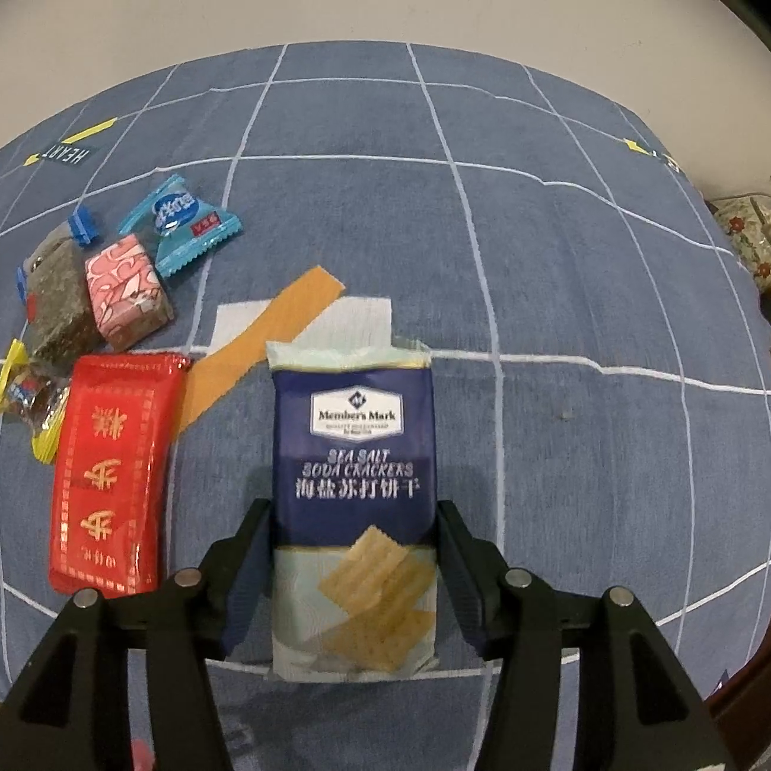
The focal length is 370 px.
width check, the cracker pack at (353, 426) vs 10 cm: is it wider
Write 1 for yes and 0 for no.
0
